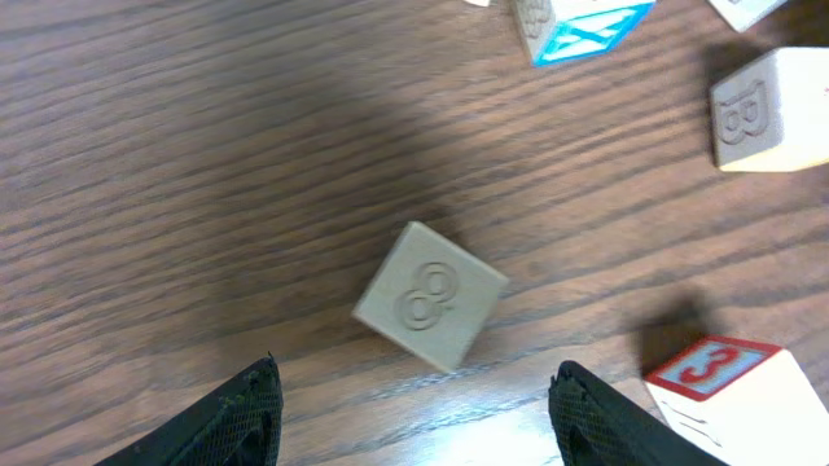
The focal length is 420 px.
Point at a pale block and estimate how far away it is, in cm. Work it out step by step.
Pixel: (430, 298)
Edges: (382, 267), (481, 328)
Span in pixels = √((481 - 382)² + (328 - 267)²) = 116 px
True span ≈ 3.0 cm
Distance = focal length × true span / span in pixels = 420 × 3.0 / 116 = 10.9 cm
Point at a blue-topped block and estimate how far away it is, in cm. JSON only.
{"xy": [571, 27], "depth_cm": 13.1}
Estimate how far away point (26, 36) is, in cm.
14.5
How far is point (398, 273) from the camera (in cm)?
11.0
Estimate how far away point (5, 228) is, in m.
0.137
